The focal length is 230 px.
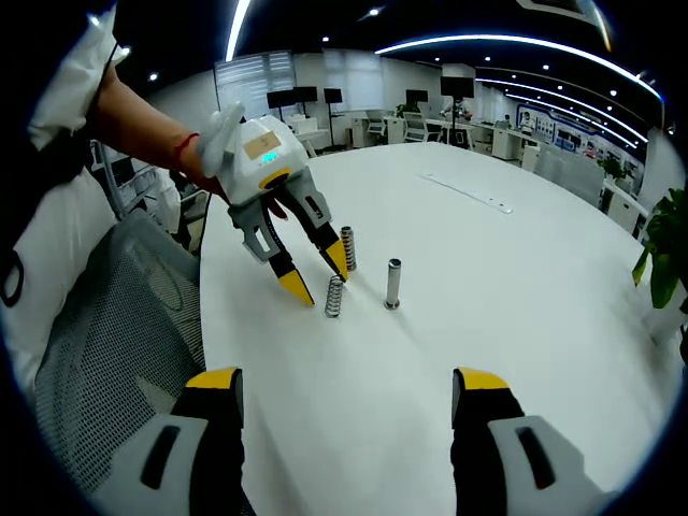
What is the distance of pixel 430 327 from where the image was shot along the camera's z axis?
0.21m

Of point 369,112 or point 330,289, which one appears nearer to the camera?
point 330,289

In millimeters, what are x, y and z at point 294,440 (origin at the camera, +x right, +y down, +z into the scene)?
(-44, 140, 139)

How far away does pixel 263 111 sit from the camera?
357.1 cm

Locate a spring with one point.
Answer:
(348, 246)

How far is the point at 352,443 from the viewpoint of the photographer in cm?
13.6

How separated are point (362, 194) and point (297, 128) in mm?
2149

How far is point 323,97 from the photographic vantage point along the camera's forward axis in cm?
389.1

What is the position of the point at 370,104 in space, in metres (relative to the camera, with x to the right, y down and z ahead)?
(0.520, -3.842, 4.381)

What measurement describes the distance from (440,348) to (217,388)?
7.43 inches

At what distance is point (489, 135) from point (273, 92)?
5.41 metres

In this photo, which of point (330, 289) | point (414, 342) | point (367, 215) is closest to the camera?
point (414, 342)

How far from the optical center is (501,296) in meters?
0.23

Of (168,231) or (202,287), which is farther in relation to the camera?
(168,231)

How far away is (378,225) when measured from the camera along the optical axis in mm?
382

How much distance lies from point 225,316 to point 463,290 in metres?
0.29

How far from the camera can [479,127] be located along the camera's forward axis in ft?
14.24

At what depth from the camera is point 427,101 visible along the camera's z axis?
4462mm
